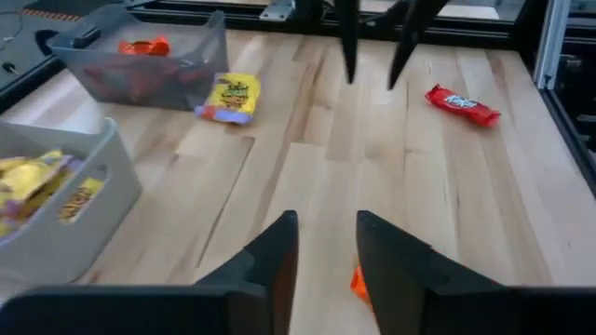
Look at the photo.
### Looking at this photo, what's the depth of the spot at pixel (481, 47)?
Its depth is about 503 millimeters.

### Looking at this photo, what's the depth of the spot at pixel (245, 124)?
Its depth is about 384 millimeters.

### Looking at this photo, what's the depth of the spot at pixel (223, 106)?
Its depth is about 388 millimeters.

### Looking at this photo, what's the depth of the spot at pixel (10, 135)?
Its depth is about 317 millimeters.

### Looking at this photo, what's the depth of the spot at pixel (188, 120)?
Its depth is about 392 millimeters.

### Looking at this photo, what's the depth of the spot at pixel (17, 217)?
Its depth is about 258 millimeters.

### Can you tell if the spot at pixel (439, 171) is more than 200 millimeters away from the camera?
yes

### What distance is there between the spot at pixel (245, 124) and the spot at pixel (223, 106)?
Somewhere around 37 millimeters.

